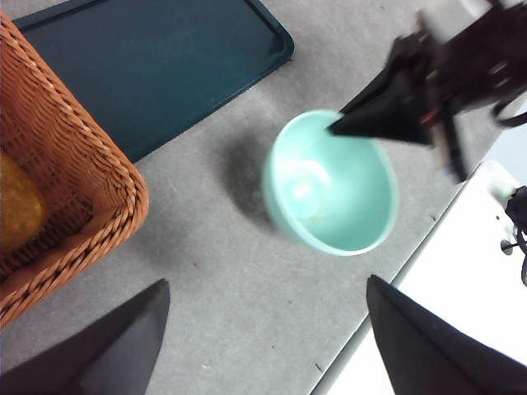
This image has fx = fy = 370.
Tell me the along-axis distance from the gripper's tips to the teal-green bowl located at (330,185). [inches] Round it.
9 in
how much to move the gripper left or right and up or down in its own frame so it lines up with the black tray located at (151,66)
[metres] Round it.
0.12 m left, then 0.06 m up
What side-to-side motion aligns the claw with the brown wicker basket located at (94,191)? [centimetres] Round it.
14 cm left
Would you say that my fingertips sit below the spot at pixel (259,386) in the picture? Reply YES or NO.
NO
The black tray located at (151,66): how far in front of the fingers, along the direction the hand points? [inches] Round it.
11 in
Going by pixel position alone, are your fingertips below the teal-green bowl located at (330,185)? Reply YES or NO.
YES
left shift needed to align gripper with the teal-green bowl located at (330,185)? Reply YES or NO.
NO
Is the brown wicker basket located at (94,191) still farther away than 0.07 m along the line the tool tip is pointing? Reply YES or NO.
YES
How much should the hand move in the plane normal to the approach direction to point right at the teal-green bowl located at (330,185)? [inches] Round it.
2 in right, then 2 in down
